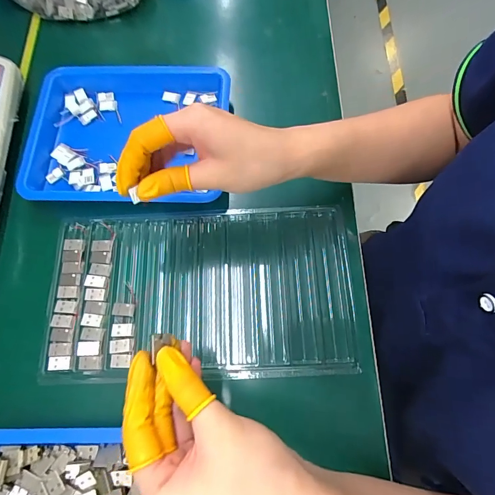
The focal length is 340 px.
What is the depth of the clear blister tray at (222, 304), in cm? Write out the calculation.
Edge pixels: (48, 304), (352, 288)
True span ≈ 29.9 cm
Span in pixels = √((352 − 48)² + (304 − 288)²) = 304 px
Depth = focal length × true span ÷ span in pixels = 340 × 29.9 ÷ 304 = 33.4 cm
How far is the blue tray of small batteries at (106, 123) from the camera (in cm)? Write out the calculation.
Edge pixels: (35, 109), (228, 109)
True span ≈ 21.6 cm
Span in pixels = 228 − 35 = 193 px
Depth = focal length × true span ÷ span in pixels = 340 × 21.6 ÷ 193 = 38.1 cm
